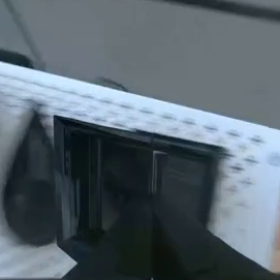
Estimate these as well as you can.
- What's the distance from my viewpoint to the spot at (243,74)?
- The distance between the lens and the spot at (243,74) is 1.354 meters.
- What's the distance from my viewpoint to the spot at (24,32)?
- The distance between the lens and the spot at (24,32) is 1.530 meters.
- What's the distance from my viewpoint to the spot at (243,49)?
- The distance between the lens and the spot at (243,49) is 1.398 meters.
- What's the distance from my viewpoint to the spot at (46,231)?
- The distance between the lens and the spot at (46,231) is 0.203 meters.
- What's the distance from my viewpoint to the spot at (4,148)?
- The distance between the lens and the spot at (4,148) is 0.248 meters.
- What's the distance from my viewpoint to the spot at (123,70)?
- The distance between the lens and the spot at (123,70) is 1.406 meters.
